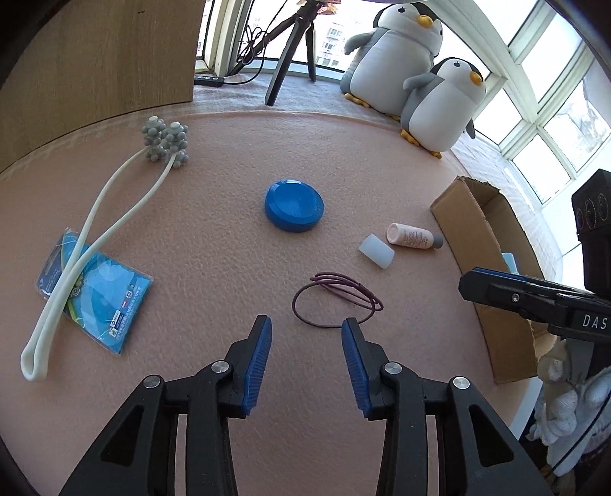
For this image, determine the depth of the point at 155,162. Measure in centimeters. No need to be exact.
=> 18 cm
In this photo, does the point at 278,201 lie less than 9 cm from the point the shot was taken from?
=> no
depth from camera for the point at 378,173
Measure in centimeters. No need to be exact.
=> 27 cm
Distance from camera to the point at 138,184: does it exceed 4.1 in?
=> yes
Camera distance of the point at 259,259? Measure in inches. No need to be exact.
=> 7 in
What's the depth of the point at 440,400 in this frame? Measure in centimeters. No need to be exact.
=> 6 cm
